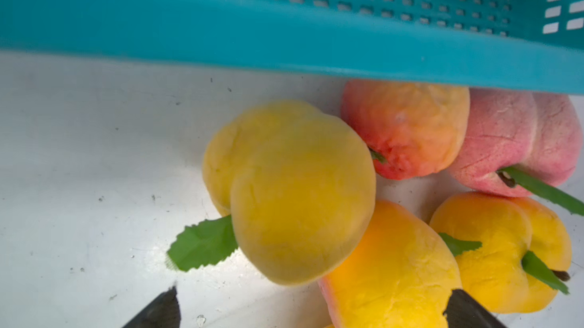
What is the distance that the fingertips are from the basket at column 200, row 30?
About 87 millimeters from the basket at column 200, row 30.
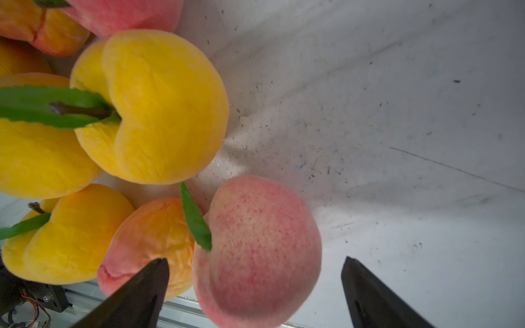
What is the distance that the fingertips are from the pink peach at column 264, row 227?
About 28 millimeters from the pink peach at column 264, row 227.
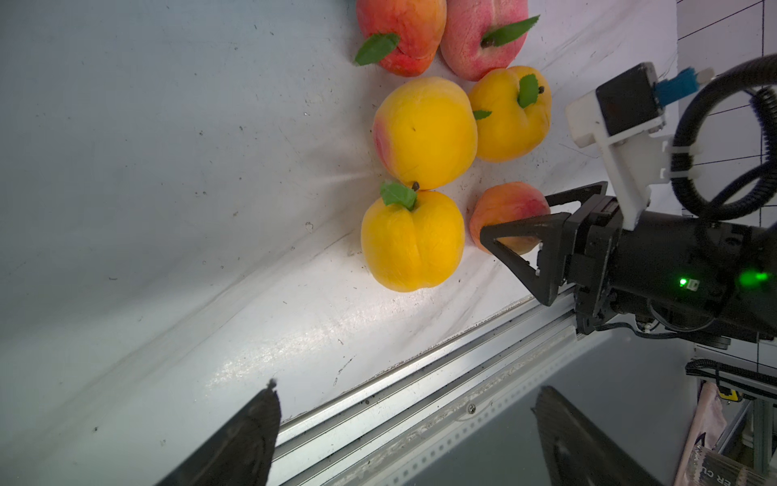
What is the distance that the fingertips are from the pink-orange peach at column 507, row 208?
About 181 millimeters from the pink-orange peach at column 507, row 208.
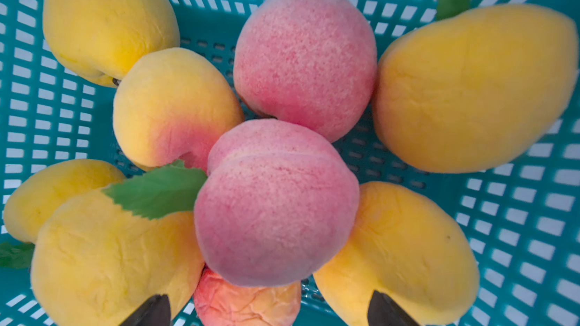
What is the distance that the fingertips are from the pink peach at column 277, row 208?
About 41 millimeters from the pink peach at column 277, row 208.
